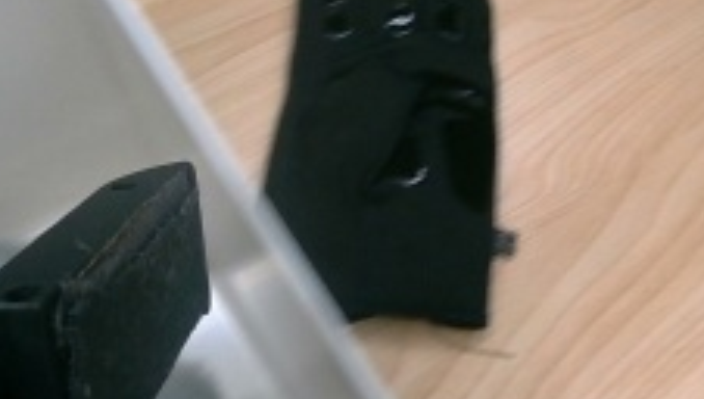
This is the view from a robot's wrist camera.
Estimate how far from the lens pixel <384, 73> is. 31.1 cm
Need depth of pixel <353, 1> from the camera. 33.1 cm
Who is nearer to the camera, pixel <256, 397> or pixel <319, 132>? Pixel <256, 397>
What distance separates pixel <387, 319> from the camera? 27.0 cm
